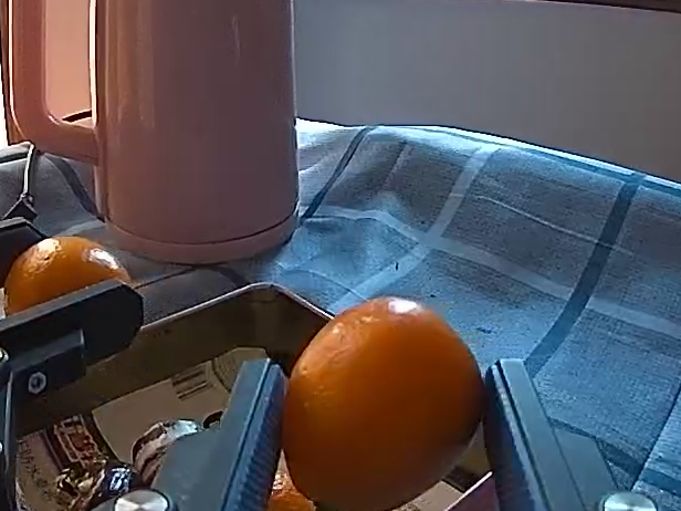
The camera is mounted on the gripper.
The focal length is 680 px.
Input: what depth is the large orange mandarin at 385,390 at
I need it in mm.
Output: 109 millimetres
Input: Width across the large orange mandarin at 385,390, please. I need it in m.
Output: 0.039 metres
